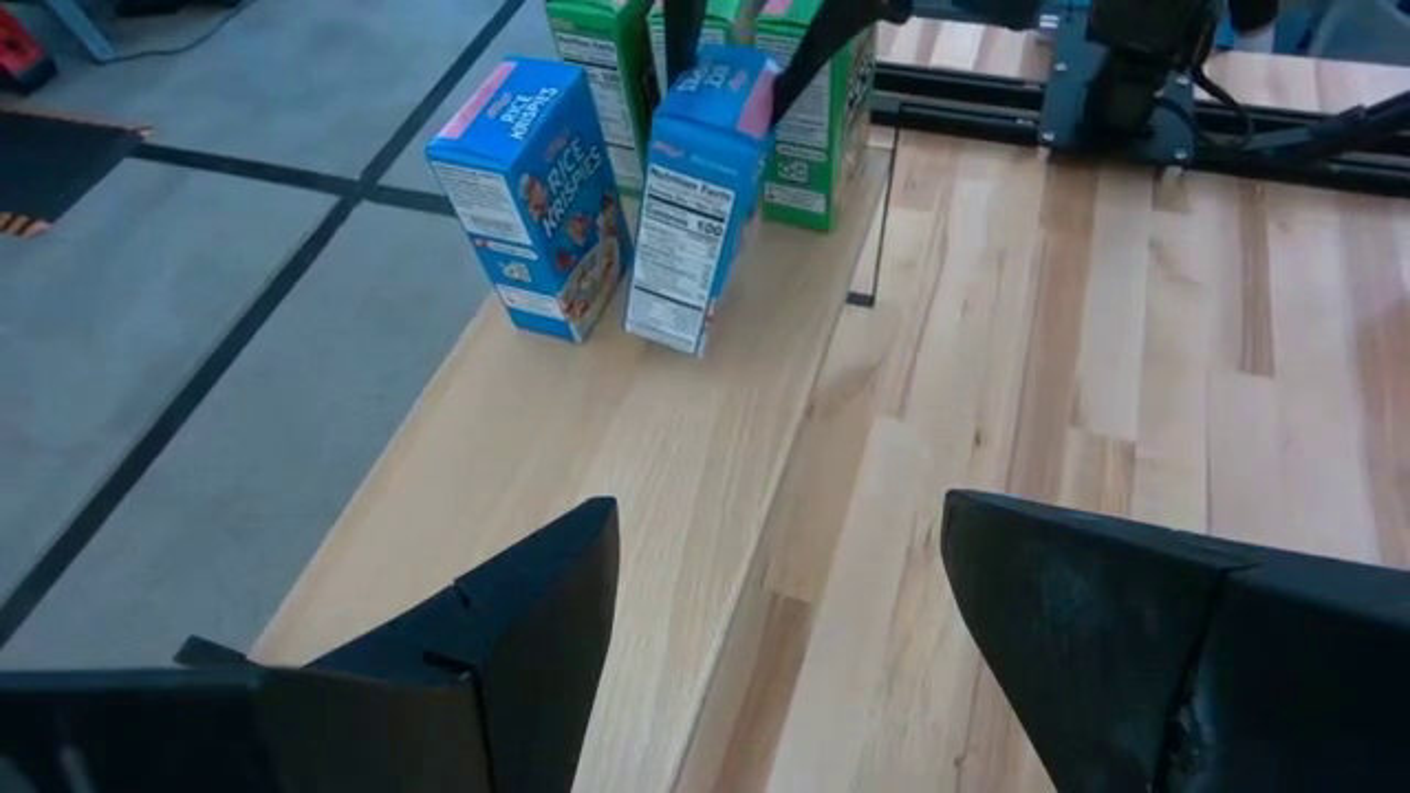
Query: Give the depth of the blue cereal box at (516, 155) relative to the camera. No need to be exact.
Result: 29 cm
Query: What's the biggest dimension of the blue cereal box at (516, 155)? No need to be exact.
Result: 13 cm
